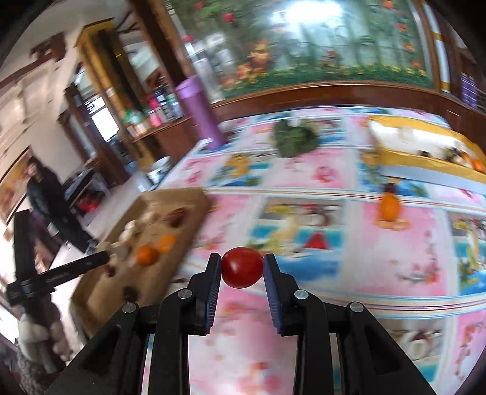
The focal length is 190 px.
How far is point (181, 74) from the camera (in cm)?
126.8
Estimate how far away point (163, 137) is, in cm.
154.8
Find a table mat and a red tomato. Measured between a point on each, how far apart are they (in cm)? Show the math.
Table mat: at (395, 273), depth ≈ 13.6 cm
Red tomato: at (242, 267), depth ≈ 11.5 cm
Gap in the image plane ≈ 16.3 cm
Depth gap = 13.6 - 11.5 = 2.1 cm
Total distance = √(gap in the image plane² + depth gap²) = √(16.3² + 2.1²) = 16.4 cm
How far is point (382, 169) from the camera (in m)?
0.217
